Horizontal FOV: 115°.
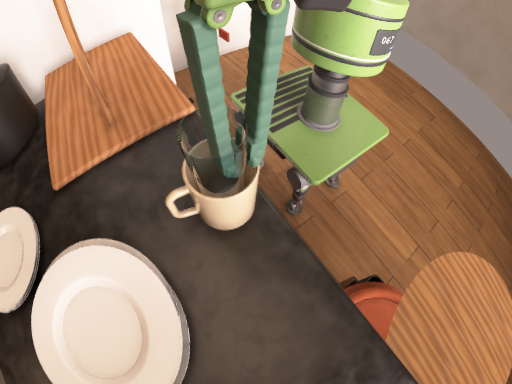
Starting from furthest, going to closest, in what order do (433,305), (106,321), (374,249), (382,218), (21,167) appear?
(382,218) > (374,249) > (21,167) > (433,305) > (106,321)

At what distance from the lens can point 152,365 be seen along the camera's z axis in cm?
26.0

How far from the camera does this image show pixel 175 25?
5.359 ft

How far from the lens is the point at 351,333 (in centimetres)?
32.2

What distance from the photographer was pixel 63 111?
0.50m

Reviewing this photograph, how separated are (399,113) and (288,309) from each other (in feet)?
6.94

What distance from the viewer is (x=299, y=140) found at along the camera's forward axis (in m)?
0.98

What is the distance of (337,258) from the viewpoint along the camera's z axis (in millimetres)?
1279

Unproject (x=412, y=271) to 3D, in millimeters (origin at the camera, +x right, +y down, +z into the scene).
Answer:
(909, 462, 1240)

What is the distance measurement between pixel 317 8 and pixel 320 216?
1.37m

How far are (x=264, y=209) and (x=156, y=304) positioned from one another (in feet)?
0.73

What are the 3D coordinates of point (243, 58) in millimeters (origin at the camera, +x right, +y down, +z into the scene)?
(-115, -1226, 2122)

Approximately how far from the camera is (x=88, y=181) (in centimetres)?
42.8

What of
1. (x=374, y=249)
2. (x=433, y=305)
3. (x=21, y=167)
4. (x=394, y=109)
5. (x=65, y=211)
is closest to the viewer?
(x=433, y=305)

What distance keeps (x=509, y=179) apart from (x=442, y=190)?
3.809 ft

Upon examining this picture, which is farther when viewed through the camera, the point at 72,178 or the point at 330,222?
the point at 330,222

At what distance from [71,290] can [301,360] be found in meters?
0.36

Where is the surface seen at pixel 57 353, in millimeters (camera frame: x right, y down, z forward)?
(-294, 239, 242)

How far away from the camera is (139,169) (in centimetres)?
44.5

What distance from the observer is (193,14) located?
13.4cm

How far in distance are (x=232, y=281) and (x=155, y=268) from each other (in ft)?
0.37

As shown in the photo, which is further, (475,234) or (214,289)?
(475,234)
